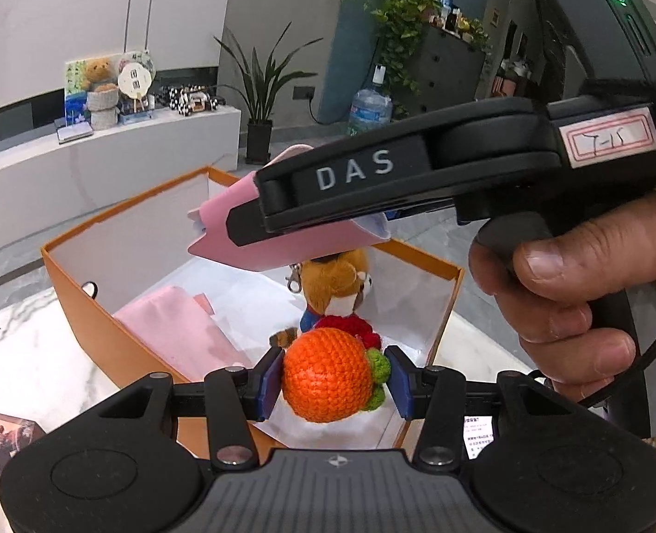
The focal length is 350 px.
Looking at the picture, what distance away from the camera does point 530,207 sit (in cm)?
9.9

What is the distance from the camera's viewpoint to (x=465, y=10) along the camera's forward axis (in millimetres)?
2422

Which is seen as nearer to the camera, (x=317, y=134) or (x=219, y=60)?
(x=219, y=60)

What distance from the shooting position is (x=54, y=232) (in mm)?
1015

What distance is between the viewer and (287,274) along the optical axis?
1.261ft

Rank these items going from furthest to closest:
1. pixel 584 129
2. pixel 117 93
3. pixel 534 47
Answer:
pixel 534 47 > pixel 117 93 > pixel 584 129

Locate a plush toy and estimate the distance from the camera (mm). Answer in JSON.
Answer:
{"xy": [336, 283], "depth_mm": 264}

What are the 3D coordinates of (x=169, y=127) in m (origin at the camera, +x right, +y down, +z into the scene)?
(-0.648, -0.568, 1.217)

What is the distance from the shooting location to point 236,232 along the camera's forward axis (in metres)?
0.150

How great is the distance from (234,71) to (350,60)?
2.835 ft

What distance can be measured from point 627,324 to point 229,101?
1.880m

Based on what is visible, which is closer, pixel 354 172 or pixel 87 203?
pixel 354 172

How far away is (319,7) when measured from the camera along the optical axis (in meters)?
1.597

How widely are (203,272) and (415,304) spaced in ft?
0.793

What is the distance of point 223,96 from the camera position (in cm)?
158.4

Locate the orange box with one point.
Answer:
(77, 283)

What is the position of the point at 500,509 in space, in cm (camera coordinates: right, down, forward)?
(2.9, 4.1, 4.2)

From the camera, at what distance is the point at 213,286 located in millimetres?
373

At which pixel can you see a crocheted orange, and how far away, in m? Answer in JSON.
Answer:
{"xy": [324, 373], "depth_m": 0.120}

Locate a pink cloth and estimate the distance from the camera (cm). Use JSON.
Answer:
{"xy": [178, 329], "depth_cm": 25.7}

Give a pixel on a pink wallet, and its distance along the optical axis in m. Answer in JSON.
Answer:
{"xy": [225, 237], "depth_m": 0.163}

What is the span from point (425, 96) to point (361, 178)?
8.609 ft
